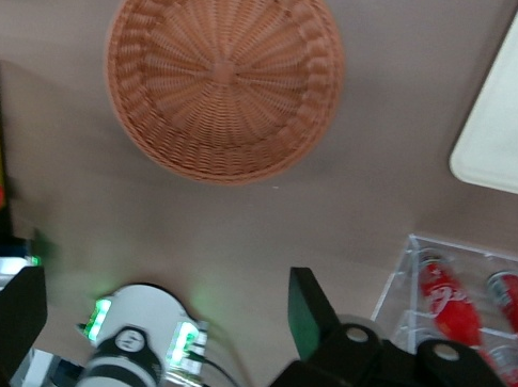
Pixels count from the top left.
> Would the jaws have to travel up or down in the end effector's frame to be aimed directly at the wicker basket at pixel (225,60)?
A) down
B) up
B
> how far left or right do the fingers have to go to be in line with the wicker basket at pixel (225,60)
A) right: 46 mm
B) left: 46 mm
A
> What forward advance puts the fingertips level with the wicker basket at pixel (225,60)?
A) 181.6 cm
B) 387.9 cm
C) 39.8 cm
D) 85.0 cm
C
